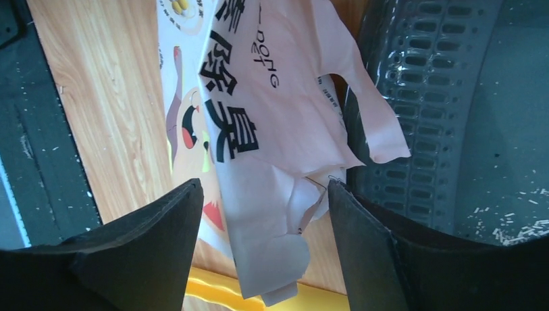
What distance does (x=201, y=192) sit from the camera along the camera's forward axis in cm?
15.4

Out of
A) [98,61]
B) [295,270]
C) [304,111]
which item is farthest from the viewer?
[98,61]

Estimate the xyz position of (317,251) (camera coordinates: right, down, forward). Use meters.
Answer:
(0.041, 0.092, 0.279)

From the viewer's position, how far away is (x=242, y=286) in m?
0.11

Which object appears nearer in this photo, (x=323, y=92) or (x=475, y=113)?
(x=323, y=92)

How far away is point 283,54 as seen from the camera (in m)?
0.14

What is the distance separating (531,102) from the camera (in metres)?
0.22

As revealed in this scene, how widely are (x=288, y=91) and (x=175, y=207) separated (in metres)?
0.07

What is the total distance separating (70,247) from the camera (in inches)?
2.55

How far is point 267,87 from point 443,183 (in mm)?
128

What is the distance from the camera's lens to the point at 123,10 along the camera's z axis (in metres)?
0.30

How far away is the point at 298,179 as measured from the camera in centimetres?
12.4

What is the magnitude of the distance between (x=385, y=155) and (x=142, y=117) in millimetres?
257

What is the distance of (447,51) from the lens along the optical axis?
0.17 meters

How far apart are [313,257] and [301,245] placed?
0.579ft

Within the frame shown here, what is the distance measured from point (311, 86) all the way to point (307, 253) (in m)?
0.09

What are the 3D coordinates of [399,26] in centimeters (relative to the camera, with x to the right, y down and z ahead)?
(7.5, -7.7, 17.4)

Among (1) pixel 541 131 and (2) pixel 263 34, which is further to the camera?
(1) pixel 541 131

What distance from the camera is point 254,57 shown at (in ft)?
0.42

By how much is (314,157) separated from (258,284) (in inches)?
2.38

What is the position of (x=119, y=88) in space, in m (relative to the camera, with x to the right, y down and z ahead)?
(-0.171, -0.074, 0.314)

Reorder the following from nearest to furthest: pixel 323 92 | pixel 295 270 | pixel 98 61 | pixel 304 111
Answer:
pixel 295 270 < pixel 304 111 < pixel 323 92 < pixel 98 61
